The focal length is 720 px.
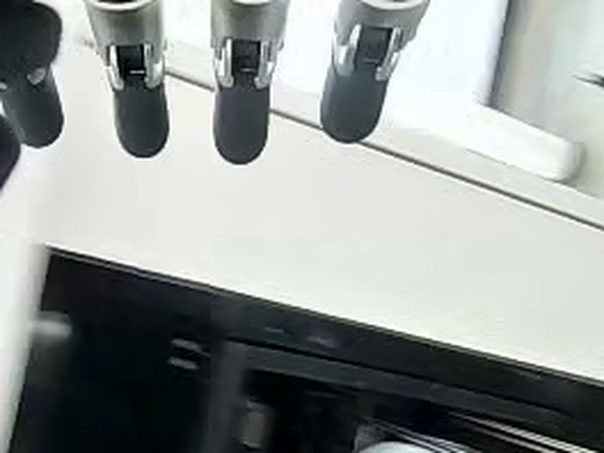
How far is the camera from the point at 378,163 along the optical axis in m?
0.404

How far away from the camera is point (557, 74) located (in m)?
1.002

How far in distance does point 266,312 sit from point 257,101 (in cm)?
21.8

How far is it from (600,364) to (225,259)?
0.903 ft

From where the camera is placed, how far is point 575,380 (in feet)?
1.597

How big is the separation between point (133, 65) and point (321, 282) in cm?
25.5

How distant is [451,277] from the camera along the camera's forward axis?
43.5 cm

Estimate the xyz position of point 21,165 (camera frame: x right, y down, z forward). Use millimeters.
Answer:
(-116, -25, 284)

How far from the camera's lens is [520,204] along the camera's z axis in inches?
18.12

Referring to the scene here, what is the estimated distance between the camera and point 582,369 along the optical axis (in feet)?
1.608

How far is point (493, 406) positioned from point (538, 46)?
710mm

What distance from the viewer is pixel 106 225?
31.9 centimetres

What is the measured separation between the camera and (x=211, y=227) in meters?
0.352

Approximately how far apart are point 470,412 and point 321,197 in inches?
6.34

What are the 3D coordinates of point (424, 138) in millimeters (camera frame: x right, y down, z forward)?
(66, -48, 420)

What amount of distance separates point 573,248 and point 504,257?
0.183 ft

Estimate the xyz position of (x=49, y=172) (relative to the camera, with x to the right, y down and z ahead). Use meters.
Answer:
(-0.107, -0.023, 0.293)

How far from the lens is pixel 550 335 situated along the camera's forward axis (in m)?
0.476
